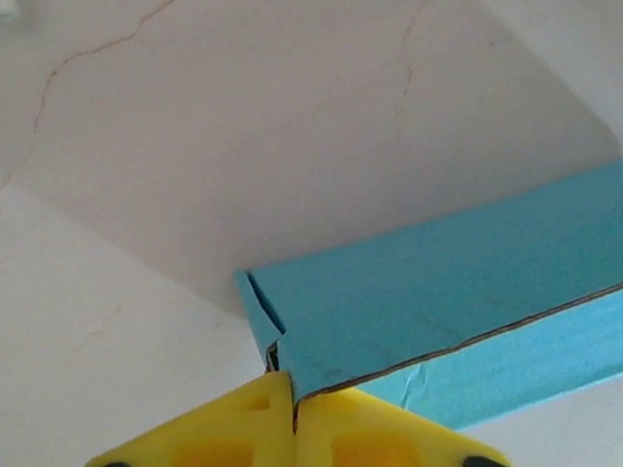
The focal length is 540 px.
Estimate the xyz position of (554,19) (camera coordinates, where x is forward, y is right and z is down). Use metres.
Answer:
(0.258, 0.118, -0.104)

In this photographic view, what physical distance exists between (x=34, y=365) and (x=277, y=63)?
0.17 metres

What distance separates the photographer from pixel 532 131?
0.845ft

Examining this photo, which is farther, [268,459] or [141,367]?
[141,367]

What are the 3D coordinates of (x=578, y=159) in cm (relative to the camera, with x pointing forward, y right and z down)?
(26.1, 12.9, -3.6)

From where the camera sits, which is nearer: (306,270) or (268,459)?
(268,459)

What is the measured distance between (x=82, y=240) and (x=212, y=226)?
5.5cm

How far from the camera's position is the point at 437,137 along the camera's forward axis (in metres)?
0.25

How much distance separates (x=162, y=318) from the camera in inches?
9.04

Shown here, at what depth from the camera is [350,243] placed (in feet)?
0.80

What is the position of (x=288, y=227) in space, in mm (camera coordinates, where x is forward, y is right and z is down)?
(238, -10, -3)

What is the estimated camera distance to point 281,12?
23.5 cm

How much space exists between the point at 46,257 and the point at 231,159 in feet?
0.29

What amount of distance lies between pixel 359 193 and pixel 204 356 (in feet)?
0.33

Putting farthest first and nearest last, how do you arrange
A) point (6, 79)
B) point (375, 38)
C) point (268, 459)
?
point (375, 38) → point (6, 79) → point (268, 459)

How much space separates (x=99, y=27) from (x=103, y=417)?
167mm

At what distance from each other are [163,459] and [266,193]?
0.578 ft

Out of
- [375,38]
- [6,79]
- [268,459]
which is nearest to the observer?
[268,459]

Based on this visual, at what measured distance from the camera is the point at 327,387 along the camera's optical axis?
0.281 feet

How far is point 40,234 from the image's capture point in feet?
0.72

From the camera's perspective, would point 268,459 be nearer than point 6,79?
Yes

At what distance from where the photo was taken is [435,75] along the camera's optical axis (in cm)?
24.8

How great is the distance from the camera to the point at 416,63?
0.25m
